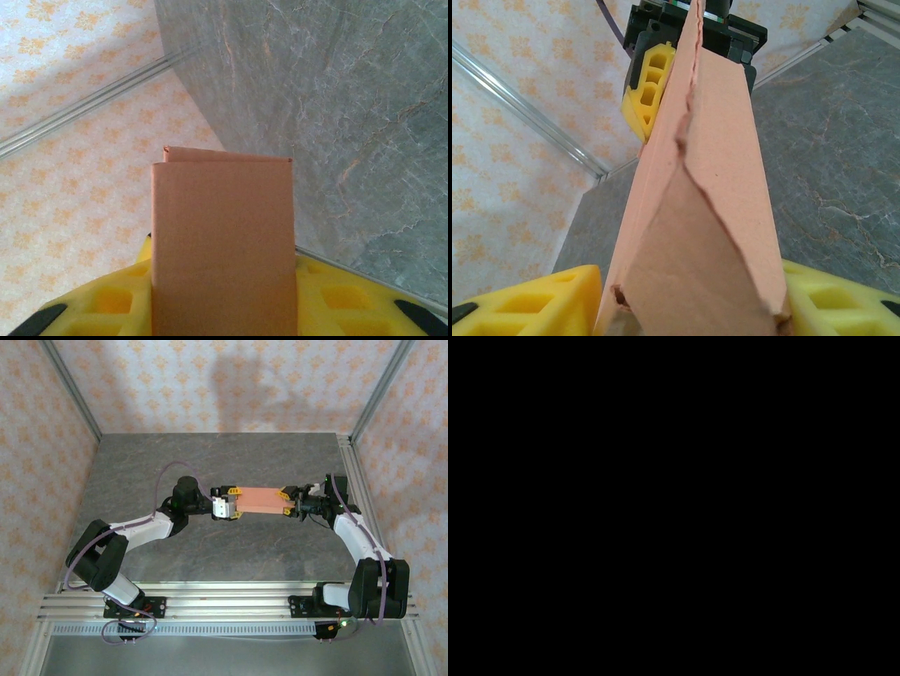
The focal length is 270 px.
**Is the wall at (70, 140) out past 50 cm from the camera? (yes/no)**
Yes

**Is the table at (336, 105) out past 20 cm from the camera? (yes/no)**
Yes

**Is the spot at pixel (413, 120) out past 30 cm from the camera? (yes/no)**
No

